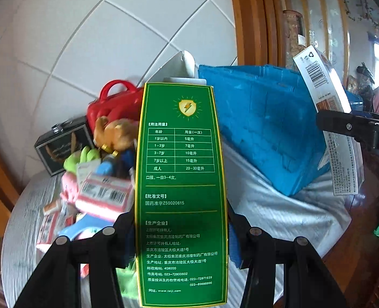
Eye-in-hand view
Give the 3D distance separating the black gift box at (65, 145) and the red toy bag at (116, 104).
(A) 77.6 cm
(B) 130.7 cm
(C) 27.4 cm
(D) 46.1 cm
C
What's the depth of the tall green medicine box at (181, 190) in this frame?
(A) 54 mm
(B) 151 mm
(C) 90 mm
C
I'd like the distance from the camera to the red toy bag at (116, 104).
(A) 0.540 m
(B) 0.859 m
A
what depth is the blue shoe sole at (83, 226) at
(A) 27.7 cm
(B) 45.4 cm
A
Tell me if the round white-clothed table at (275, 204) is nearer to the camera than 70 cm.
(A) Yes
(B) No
A
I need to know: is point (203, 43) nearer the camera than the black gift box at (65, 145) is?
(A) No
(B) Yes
A
